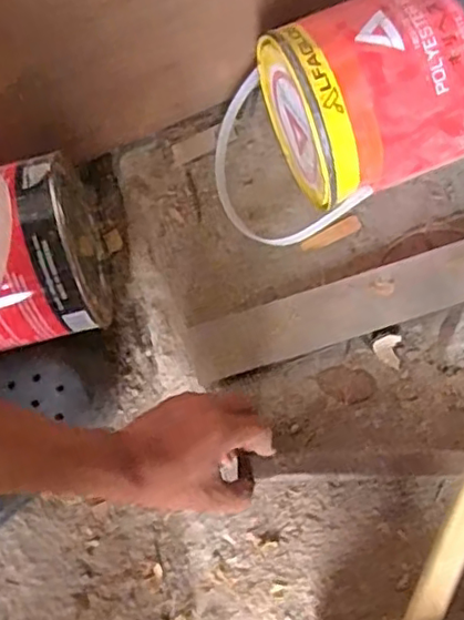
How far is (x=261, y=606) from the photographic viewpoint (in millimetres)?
532

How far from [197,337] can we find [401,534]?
24.2 cm

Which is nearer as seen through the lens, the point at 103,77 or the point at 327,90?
the point at 327,90

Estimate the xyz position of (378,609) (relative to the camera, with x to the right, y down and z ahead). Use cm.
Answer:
(12.0, 24.5, 52.5)

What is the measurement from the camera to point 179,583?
1.844 feet

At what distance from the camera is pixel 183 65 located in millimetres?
599

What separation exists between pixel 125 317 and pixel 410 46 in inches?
13.33

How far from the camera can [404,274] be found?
578mm

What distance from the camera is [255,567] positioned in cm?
54.0

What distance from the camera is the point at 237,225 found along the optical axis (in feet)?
2.008

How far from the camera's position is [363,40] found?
1.578 feet

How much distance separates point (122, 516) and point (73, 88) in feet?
1.262

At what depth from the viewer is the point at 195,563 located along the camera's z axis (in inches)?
22.06

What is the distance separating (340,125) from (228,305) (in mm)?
190

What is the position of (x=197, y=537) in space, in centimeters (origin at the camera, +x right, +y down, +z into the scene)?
(-3.0, 19.7, 56.4)

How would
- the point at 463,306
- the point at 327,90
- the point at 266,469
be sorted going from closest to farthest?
1. the point at 327,90
2. the point at 266,469
3. the point at 463,306

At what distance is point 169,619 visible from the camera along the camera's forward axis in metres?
0.557

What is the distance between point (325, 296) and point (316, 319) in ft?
0.074

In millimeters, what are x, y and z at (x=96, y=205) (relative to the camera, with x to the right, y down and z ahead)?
(-131, -101, 638)

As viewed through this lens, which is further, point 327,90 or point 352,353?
point 352,353

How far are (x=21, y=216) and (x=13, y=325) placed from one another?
91 mm

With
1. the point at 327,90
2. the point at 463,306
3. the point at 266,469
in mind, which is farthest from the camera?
the point at 463,306
